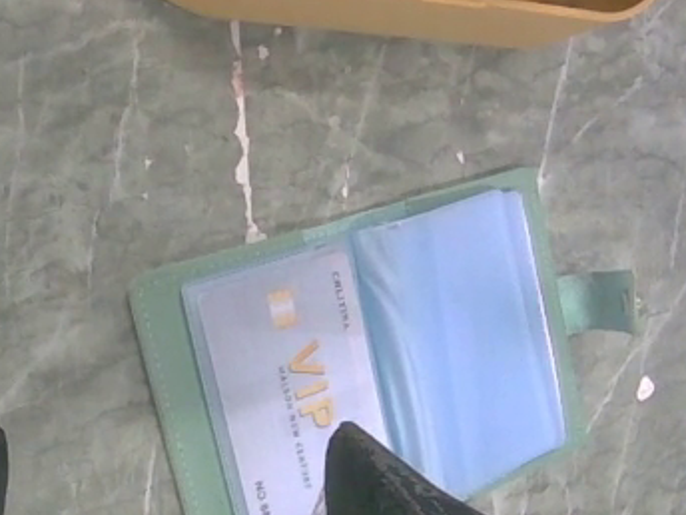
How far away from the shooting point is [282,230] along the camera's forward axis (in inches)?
10.60

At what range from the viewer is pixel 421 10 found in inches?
10.13

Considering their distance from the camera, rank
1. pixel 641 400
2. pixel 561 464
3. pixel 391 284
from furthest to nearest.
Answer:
pixel 641 400, pixel 561 464, pixel 391 284

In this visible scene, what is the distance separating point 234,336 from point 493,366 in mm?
97

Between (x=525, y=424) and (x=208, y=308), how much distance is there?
0.413ft

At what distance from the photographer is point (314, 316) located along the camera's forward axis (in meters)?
0.263

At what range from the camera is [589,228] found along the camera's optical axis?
344 millimetres

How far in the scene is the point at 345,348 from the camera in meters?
0.269

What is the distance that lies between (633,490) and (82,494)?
223 millimetres

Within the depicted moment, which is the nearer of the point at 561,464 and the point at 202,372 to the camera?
the point at 202,372

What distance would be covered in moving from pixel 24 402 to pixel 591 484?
8.64 inches

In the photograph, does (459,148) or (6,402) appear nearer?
(6,402)

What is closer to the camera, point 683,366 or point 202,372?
point 202,372

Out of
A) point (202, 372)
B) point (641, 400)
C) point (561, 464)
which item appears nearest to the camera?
point (202, 372)

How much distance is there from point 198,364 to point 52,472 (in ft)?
0.166

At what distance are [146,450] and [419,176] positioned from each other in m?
0.130

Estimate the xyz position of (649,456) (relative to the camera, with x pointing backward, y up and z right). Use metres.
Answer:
(-0.358, -0.079, 0.119)

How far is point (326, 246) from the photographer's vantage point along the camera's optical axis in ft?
0.878

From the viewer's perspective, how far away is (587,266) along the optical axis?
13.51 inches

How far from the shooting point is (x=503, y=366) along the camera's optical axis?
299 millimetres

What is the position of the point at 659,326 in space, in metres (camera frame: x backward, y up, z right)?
(-0.364, -0.028, 0.123)

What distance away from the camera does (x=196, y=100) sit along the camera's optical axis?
255mm

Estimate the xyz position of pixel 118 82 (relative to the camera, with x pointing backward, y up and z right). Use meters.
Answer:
(-0.241, 0.049, -0.064)
